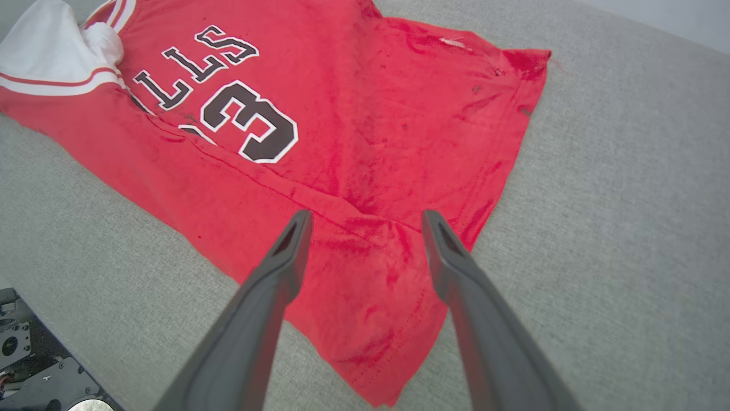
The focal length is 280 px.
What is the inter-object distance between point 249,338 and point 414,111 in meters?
0.184

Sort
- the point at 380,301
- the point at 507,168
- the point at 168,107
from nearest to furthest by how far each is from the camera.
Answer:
the point at 380,301 → the point at 507,168 → the point at 168,107

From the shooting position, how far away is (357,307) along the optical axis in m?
0.154

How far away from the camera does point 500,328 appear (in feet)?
0.210

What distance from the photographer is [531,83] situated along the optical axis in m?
0.211

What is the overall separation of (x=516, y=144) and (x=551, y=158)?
0.026 metres

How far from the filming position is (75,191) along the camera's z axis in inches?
8.02

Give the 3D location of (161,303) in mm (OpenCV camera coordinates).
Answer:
(-127, 64, 172)

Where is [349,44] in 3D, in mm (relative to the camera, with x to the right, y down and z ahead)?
(-12, -130, 229)

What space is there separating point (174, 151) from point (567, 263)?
0.878 feet

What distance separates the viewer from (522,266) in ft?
0.539

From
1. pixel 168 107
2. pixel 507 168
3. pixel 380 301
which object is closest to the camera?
pixel 380 301

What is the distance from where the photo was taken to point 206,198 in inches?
7.18

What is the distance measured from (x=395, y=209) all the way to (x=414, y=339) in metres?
0.075

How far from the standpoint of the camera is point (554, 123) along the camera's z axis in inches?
7.95

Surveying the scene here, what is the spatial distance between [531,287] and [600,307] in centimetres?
4.0

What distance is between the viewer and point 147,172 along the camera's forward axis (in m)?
0.191

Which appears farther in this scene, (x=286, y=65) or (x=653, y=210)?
(x=286, y=65)

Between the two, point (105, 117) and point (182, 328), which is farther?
point (105, 117)

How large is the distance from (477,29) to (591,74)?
0.101 metres

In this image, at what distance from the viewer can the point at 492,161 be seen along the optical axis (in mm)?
186

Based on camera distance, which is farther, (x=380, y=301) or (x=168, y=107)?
(x=168, y=107)

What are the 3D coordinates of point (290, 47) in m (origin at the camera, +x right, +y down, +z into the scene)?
(-0.063, -0.132, 0.237)
